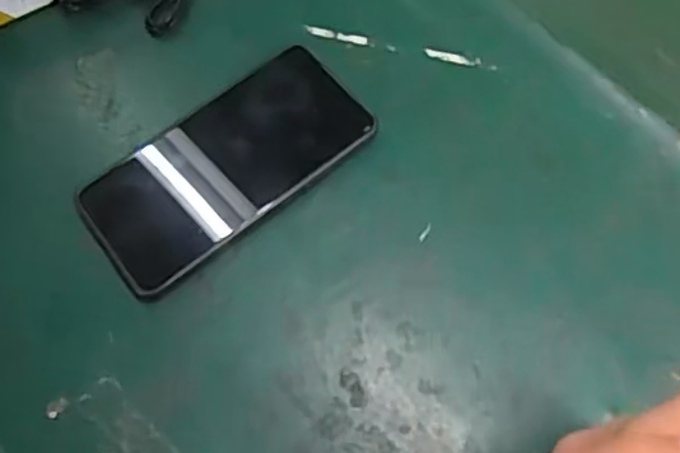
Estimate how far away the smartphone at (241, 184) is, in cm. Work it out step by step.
Opposite edges: (106, 254), (341, 86)
Real span across the line of sight ≈ 16.4 cm
Span in pixels = √((341 − 106)² + (254 − 86)²) = 289 px
Focal length ≈ 770 px
Depth = focal length × real span / span in pixels = 770 × 16.4 / 289 = 43.7 cm
